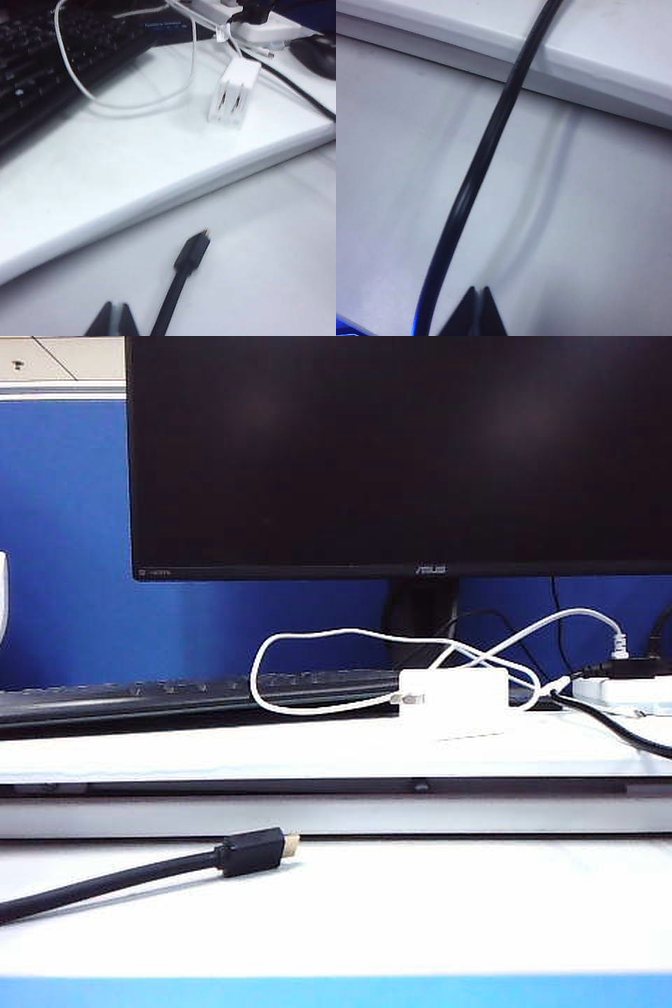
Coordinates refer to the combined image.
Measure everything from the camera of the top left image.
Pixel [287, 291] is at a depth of 267 mm.
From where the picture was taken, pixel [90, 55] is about 337 mm away.
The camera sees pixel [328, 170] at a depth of 382 mm.
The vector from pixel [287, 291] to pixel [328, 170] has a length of 164 mm.
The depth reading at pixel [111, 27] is 388 mm.
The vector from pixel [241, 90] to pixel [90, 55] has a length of 142 mm.
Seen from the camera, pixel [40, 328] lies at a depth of 219 mm.
